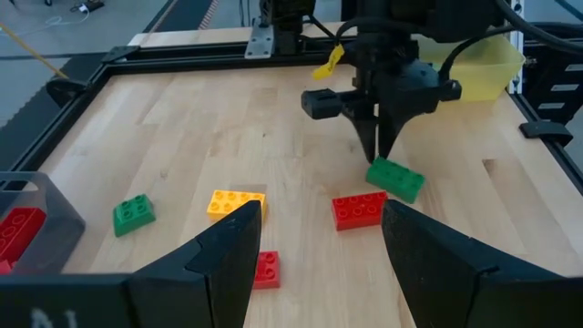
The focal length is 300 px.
what depth is the spot at <64, 31> at Answer: 113.7 inches
what depth is the spot at <213, 210> at Answer: 13.4 inches
what depth is the spot at <163, 167> at Answer: 16.4 inches
